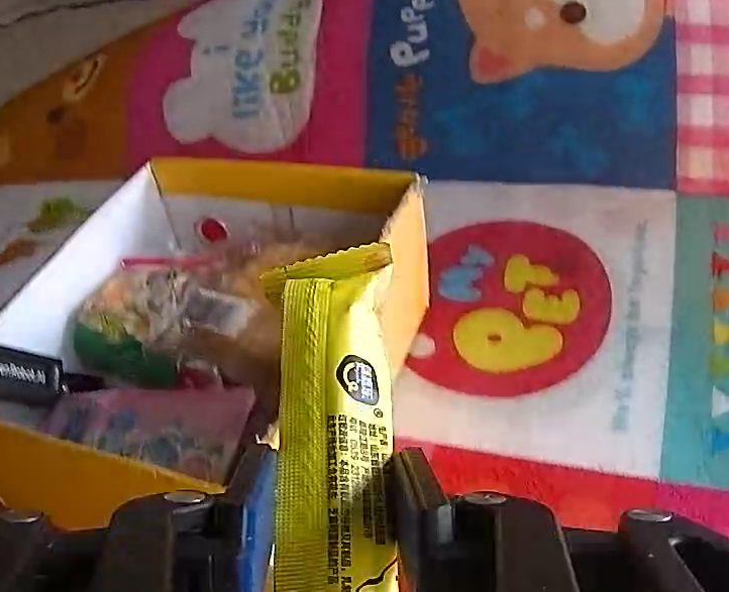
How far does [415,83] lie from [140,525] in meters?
0.43

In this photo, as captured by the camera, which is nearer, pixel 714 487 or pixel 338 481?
pixel 338 481

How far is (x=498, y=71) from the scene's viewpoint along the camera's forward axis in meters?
0.46

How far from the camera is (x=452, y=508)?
0.329 feet

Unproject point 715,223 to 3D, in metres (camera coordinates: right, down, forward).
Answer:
(0.204, -0.041, 0.406)

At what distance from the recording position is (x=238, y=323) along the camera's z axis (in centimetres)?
31.2

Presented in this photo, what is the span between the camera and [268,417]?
0.859ft

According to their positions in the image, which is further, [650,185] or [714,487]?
[650,185]

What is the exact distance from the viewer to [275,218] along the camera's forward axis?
16.11 inches

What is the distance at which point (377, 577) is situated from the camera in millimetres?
120

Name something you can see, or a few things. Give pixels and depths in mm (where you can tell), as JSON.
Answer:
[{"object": "long yellow snack bar", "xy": [334, 412], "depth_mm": 128}, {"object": "box", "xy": [403, 251]}]

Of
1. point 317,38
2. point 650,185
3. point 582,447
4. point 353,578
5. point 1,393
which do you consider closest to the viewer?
point 353,578

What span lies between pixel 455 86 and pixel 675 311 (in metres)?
0.20

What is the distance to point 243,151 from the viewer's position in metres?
0.53

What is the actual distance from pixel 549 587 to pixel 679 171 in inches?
15.85

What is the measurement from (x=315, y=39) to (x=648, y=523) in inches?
18.46

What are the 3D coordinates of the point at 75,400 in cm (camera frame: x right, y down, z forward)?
(-12.1, 4.5, 30.0)

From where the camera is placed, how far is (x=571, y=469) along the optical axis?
0.31 m
